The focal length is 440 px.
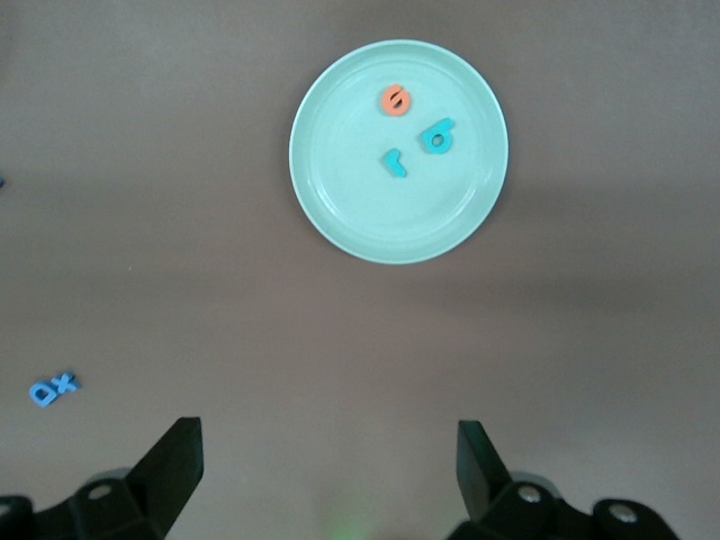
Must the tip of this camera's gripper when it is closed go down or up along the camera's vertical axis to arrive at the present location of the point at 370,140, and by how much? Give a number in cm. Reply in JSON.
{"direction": "up", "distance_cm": 18.4}

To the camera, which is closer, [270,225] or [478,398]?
[270,225]

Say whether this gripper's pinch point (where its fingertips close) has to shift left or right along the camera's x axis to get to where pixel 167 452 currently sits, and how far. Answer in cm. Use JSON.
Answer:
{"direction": "left", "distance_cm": 4.4}

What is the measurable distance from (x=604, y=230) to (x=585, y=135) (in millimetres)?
97

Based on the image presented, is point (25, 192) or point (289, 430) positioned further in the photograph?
point (289, 430)

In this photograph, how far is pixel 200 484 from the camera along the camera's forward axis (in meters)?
0.584

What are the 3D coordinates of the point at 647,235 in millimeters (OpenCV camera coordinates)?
(286, -36, 434)

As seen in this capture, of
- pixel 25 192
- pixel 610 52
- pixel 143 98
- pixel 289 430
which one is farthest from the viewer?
pixel 289 430

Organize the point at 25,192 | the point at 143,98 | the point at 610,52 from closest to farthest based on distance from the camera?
the point at 610,52 < the point at 143,98 < the point at 25,192

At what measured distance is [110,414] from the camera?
1.800 feet

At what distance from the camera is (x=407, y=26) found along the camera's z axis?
0.379 metres

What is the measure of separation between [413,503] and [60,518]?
55.6 centimetres

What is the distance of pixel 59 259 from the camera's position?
473mm

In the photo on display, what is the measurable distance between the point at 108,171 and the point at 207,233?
11.4 cm

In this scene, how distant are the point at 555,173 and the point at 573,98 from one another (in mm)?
68

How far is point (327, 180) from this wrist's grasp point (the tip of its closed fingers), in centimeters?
29.9

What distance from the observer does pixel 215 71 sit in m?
0.398

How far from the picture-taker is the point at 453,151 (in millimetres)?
410

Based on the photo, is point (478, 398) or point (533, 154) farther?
point (478, 398)

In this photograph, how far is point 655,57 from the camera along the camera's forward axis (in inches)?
14.89

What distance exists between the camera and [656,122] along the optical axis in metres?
0.396

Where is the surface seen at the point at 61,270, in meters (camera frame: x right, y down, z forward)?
(-0.334, -0.001, 0.478)

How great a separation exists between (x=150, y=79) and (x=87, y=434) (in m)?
0.454

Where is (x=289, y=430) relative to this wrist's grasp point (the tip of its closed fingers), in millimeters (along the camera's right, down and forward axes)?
(-80, 138, 378)

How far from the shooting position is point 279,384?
518mm

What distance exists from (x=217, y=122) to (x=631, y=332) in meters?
0.483

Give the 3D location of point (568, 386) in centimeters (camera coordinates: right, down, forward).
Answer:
(23.7, 13.2, 49.9)
